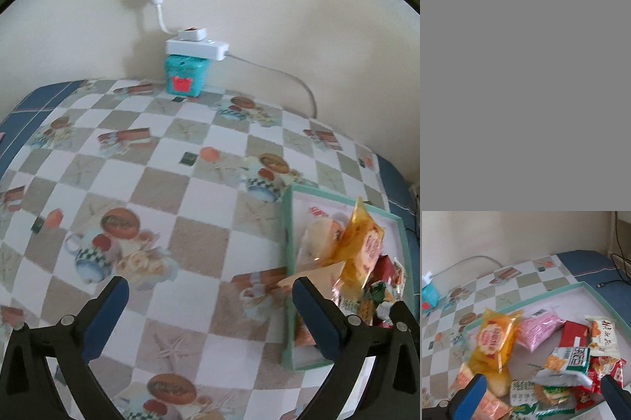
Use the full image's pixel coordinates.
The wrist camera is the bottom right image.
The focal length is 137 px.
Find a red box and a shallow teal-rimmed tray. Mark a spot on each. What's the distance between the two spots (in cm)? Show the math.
Red box: pixel (573, 334), depth ≈ 21.6 cm
Shallow teal-rimmed tray: pixel (617, 315), depth ≈ 22.6 cm
Difference in the image plane ≈ 9.7 cm
Depth difference = 22.6 − 21.6 = 1.0 cm
Total distance = √(difference in the image plane² + depth difference²) = √(9.7² + 1.0²) = 9.8 cm
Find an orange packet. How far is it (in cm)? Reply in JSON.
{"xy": [486, 404], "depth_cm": 14.7}
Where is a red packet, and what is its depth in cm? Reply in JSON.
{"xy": [607, 371], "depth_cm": 16.2}
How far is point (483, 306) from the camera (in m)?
0.326
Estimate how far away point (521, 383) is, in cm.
18.4
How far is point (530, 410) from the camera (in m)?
0.161
